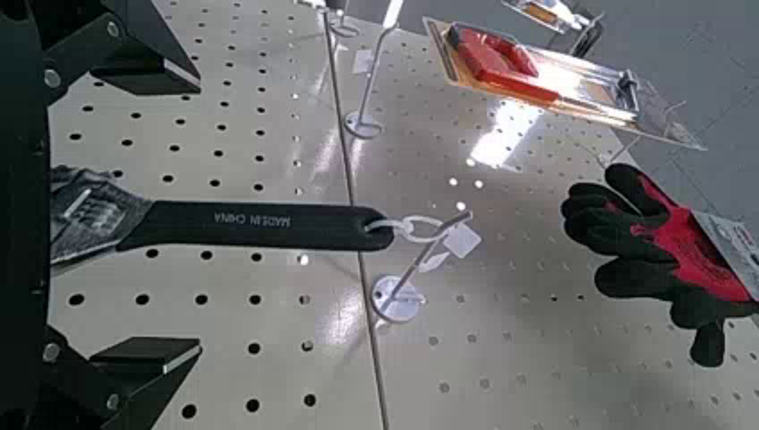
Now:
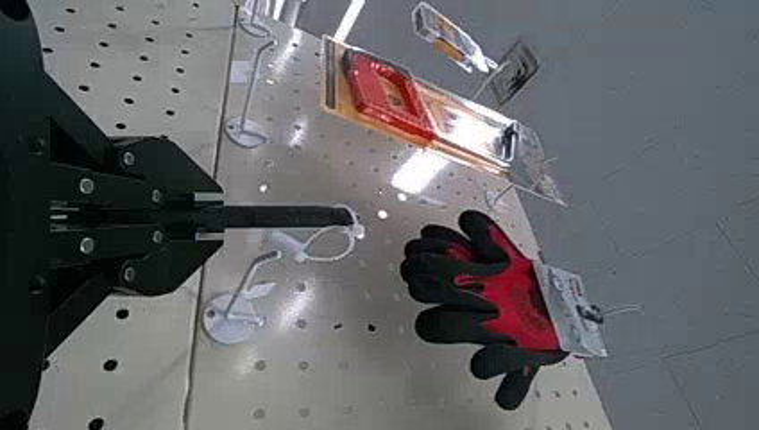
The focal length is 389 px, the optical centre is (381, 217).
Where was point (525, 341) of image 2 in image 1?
[714, 291]
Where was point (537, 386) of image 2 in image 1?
hidden
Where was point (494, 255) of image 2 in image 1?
[649, 208]
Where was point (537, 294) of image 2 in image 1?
[706, 244]
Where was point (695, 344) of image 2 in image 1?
out of view
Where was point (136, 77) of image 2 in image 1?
[261, 89]
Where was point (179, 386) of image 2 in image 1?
[368, 363]
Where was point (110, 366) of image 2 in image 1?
[307, 346]
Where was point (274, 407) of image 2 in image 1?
[456, 380]
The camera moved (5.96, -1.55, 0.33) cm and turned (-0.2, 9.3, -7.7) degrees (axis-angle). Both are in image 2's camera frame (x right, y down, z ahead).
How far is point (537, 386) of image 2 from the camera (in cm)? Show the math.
In image 1: hidden, so can't triangulate
Depth by eye ≈ 37.1 cm
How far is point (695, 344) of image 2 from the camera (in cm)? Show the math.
In image 1: out of view, so can't triangulate
Depth by eye ≈ 67.1 cm
